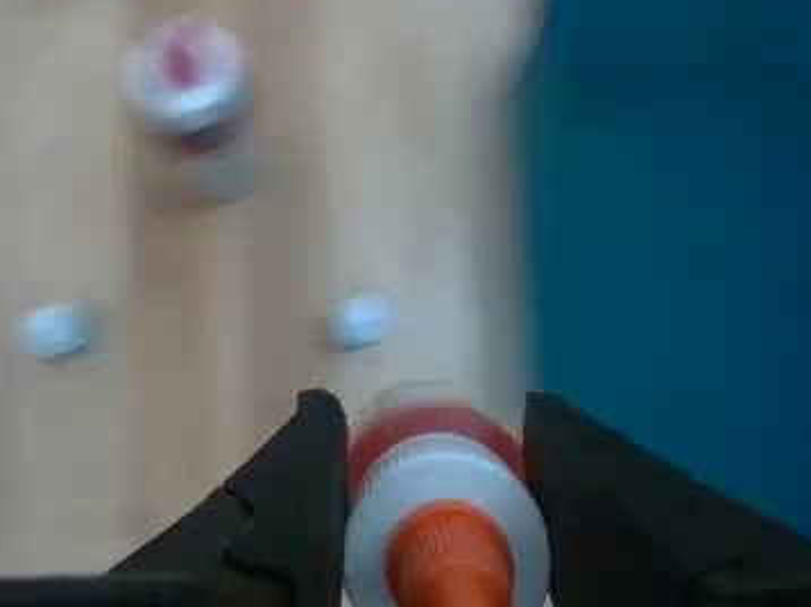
Which gripper-frame move puts the fingers right at the white collar at <381, 522>? Answer in mm. Number only. Positive means right and up and forward.
Answer: (-8, 0, -23)
Is 60 millimeters more than the distance from the fingertips to the orange-red food coloring bottle at <440, 535>?
Answer: yes
